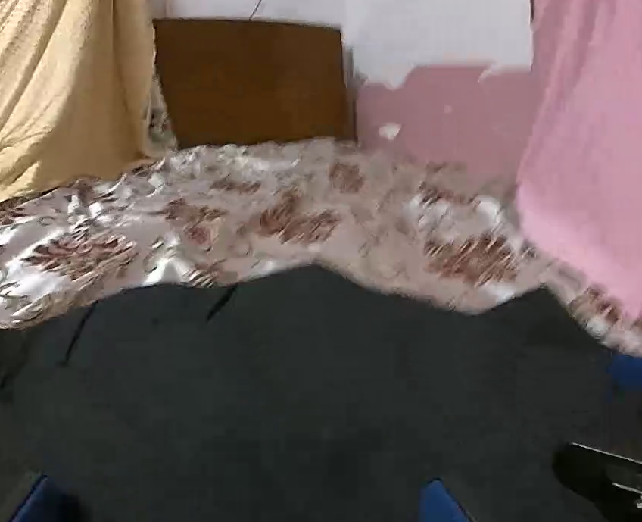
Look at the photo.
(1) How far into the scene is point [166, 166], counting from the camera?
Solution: Looks like 4.2 ft.
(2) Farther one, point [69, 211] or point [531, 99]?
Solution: The farther one is point [531, 99].
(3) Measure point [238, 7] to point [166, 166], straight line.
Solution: That's roughly 2.4 ft.
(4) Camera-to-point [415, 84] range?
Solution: Maybe 5.0 ft.
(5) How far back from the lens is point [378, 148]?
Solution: 5.7 ft.
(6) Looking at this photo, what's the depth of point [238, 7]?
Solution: Depth: 5.0 ft.
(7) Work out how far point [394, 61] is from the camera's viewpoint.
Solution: That's 5.2 ft.
